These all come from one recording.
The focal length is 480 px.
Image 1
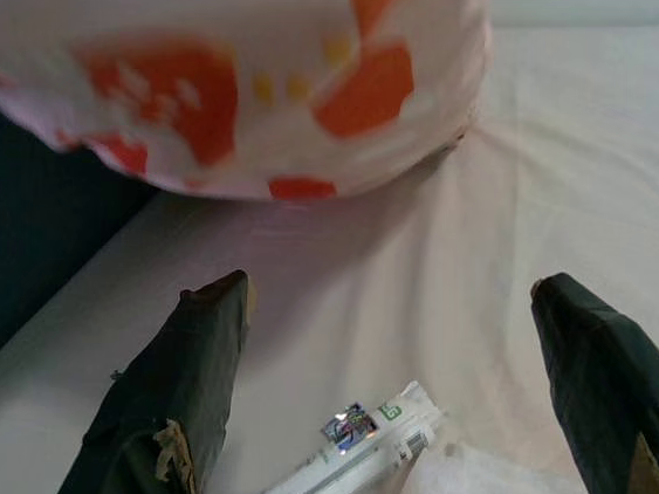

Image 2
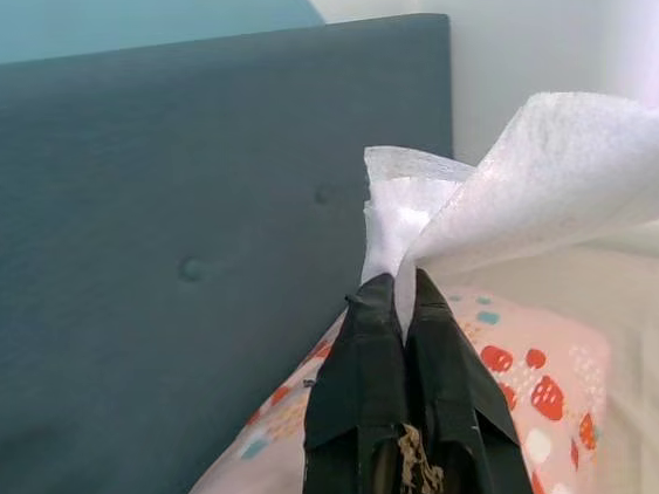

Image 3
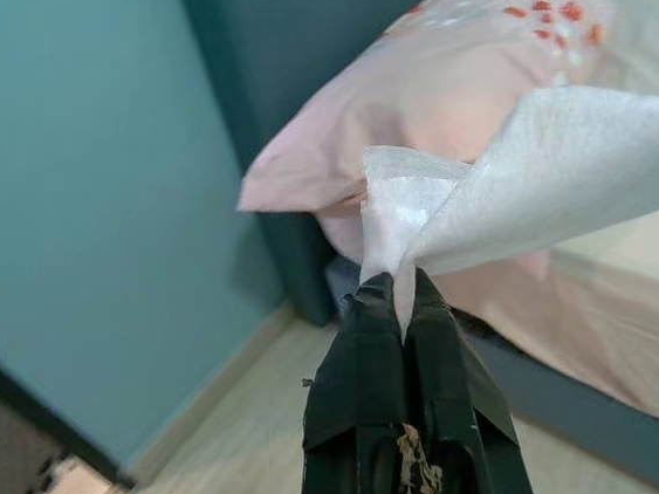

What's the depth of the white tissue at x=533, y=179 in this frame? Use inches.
3.0

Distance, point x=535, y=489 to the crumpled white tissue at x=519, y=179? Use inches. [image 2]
14.2

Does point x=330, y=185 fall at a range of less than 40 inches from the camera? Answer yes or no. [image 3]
Yes

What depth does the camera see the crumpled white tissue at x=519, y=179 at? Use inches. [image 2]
3.0

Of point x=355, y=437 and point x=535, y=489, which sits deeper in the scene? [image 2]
point x=535, y=489

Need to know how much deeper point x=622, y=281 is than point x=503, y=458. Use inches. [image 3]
16.1

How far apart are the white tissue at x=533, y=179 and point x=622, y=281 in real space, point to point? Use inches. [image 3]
19.0

